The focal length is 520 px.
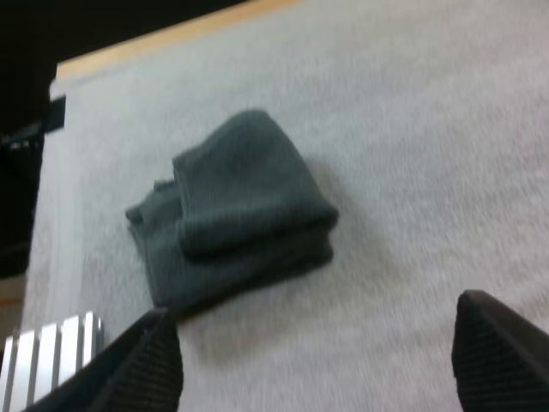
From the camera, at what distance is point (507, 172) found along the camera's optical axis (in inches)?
17.03

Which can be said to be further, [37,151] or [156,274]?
[37,151]

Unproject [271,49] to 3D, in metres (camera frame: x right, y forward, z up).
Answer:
(-0.017, 0.626, 0.198)

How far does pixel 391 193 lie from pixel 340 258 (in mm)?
77

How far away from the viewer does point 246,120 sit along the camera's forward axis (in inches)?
18.75

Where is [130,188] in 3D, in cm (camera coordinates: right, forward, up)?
(-15.5, 52.5, 2.7)

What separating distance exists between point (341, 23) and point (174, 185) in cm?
29.7

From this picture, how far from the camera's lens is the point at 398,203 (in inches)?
17.21

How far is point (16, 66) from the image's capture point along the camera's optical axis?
743mm

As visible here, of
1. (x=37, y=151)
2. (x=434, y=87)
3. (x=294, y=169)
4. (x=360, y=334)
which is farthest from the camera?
(x=37, y=151)

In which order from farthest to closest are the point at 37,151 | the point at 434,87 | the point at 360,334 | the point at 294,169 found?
the point at 37,151
the point at 434,87
the point at 294,169
the point at 360,334

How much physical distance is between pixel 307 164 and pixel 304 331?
0.173m

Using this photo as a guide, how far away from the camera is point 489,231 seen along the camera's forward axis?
15.80 inches

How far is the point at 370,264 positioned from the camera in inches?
15.95

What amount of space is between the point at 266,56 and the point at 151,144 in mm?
175

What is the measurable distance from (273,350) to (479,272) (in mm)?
159

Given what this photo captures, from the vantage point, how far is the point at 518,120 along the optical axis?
1.530 ft

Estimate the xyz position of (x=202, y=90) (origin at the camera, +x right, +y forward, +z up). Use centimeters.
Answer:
(-9.7, 60.5, 14.4)

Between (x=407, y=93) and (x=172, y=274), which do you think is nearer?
(x=172, y=274)

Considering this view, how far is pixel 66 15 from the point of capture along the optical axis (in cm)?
80.8

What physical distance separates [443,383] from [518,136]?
233 mm

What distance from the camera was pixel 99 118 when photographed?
619 millimetres
